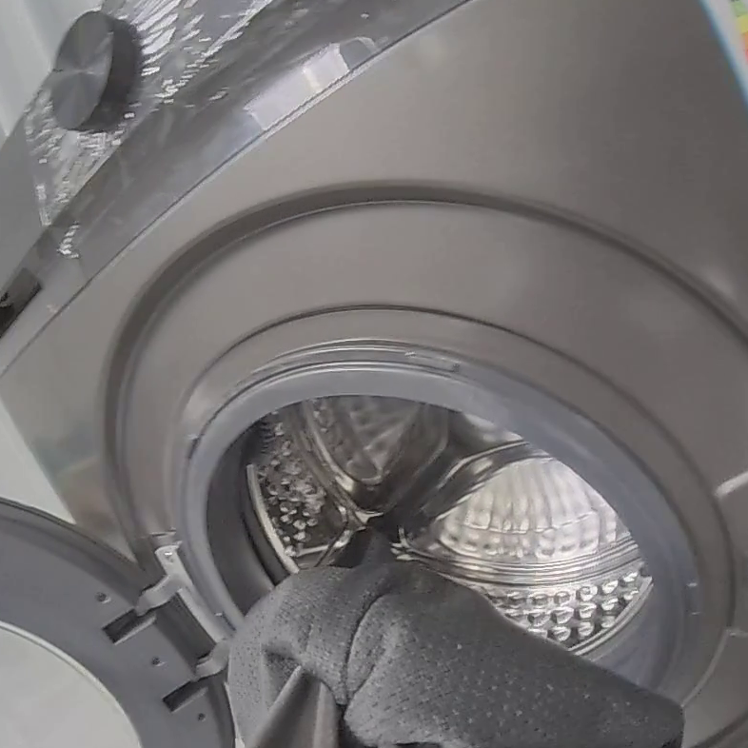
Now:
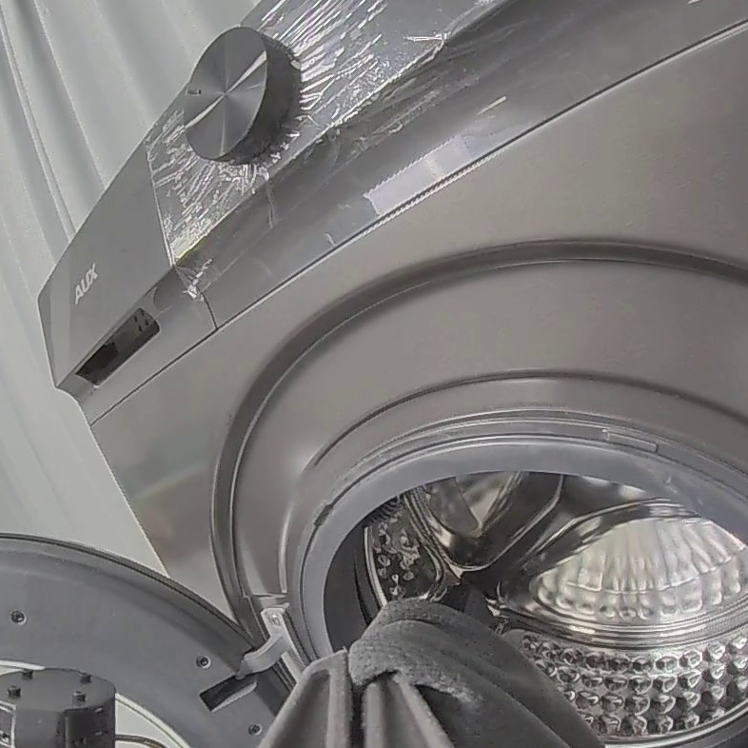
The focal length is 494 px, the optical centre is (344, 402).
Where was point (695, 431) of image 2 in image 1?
[492, 353]
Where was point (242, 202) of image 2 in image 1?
[100, 166]
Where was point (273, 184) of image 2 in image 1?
[123, 149]
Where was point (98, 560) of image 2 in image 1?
[2, 506]
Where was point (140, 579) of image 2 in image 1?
[42, 523]
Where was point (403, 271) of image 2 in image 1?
[232, 221]
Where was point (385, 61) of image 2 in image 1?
[206, 36]
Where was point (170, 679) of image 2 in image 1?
[74, 615]
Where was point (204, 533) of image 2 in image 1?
[98, 477]
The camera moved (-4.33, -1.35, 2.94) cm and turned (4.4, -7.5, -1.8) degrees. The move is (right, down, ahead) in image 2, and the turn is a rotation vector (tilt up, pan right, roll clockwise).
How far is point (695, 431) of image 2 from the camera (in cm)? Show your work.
In image 1: (492, 353)
Lens distortion: too large to triangulate
Depth by eye ≈ 16.1 cm
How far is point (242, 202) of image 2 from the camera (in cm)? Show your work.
In image 1: (100, 166)
Lens distortion: too large to triangulate
Depth by eye ≈ 21.1 cm
